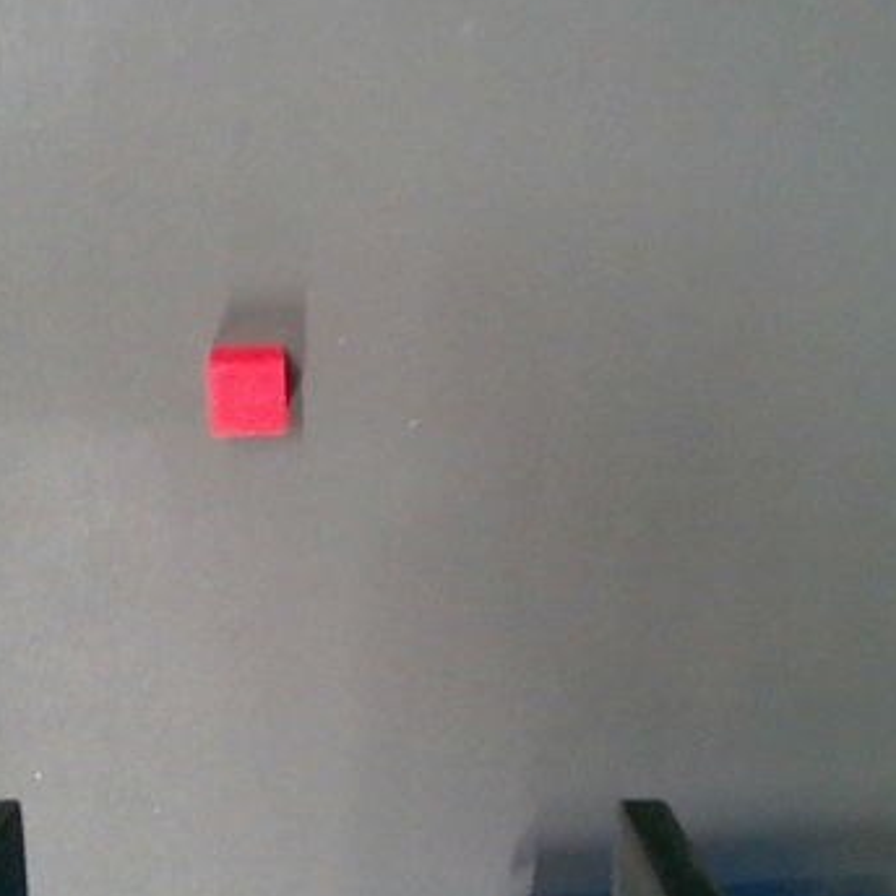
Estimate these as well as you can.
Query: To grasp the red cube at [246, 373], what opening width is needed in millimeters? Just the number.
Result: 36
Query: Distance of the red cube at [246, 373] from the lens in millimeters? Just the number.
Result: 466
